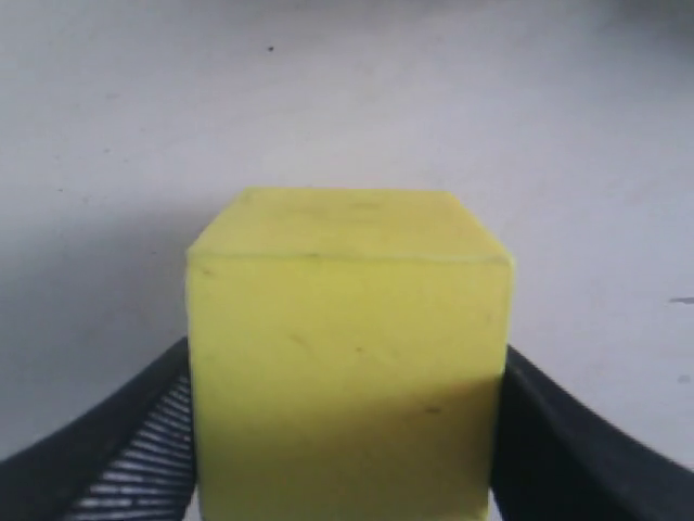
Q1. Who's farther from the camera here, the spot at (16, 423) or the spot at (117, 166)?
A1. the spot at (16, 423)

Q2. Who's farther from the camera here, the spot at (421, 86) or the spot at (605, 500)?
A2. the spot at (421, 86)

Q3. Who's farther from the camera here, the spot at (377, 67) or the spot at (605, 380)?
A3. the spot at (605, 380)

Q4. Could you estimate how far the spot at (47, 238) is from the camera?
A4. 18.3cm

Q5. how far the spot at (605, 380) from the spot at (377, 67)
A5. 14.2cm

